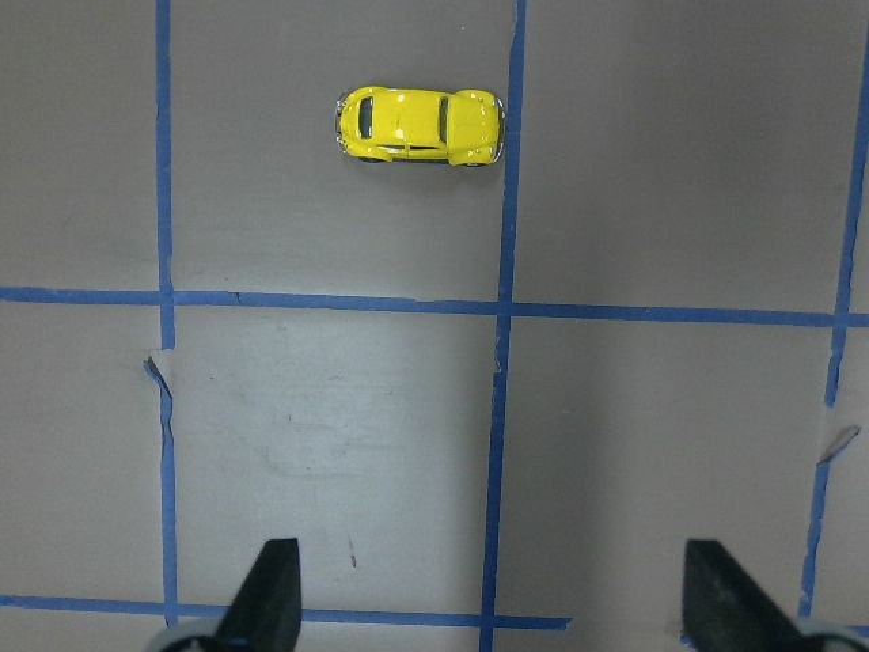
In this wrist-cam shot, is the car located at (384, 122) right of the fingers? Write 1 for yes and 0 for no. 0
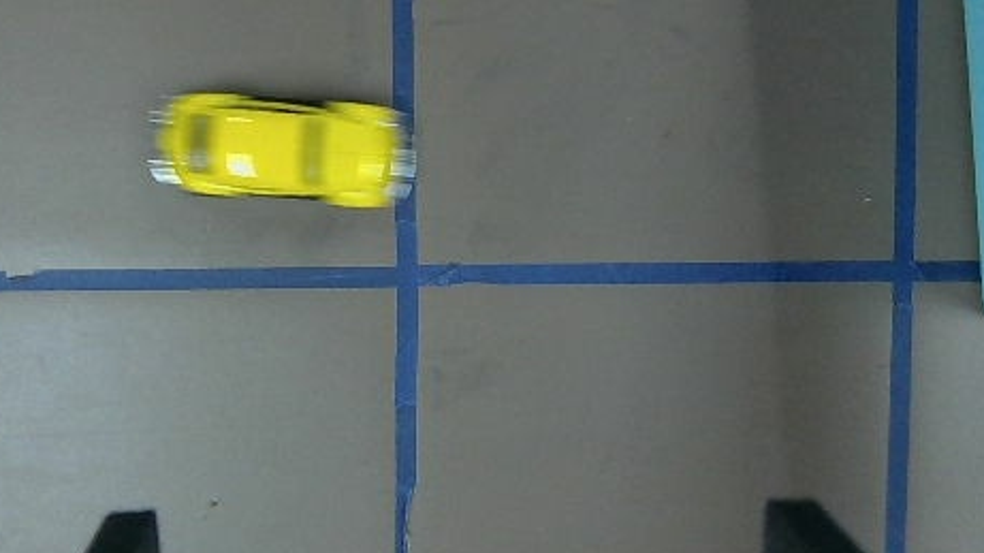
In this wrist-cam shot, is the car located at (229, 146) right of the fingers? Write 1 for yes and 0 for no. 0
